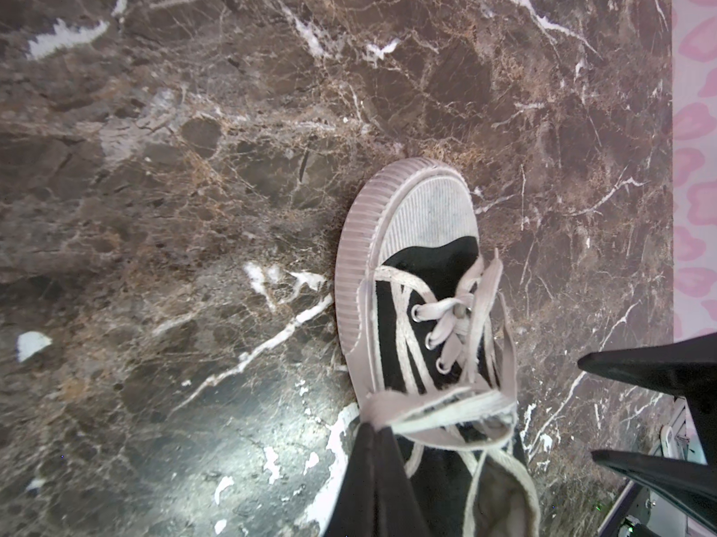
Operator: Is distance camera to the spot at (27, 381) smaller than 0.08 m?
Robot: No.
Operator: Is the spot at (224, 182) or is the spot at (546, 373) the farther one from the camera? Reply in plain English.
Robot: Farther: the spot at (546, 373)
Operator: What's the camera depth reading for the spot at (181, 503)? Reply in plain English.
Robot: 0.148 m or so.
